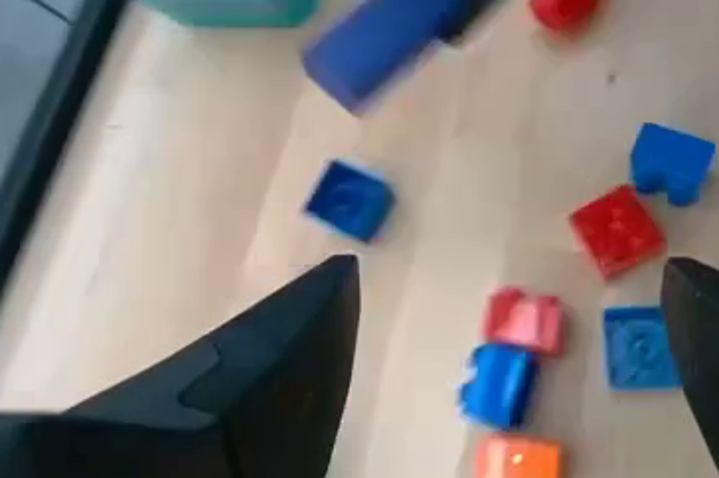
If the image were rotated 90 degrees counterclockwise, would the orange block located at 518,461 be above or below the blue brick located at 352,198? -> above
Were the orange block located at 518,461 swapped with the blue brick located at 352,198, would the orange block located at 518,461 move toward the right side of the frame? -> no
